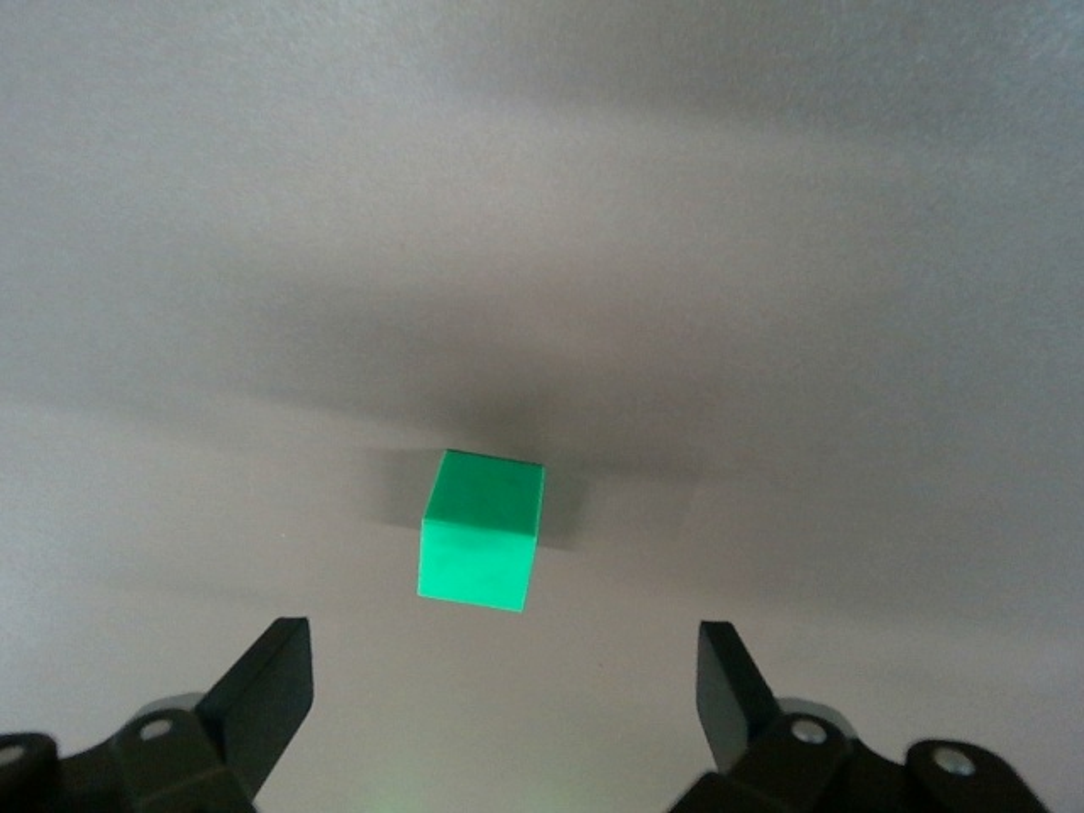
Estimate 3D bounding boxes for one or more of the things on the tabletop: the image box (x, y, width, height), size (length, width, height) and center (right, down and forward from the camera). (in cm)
- green cube: [418, 451, 127, 160], [3.5, 3.4, 3.3], [-1.9, 3.9, 21.6] cm

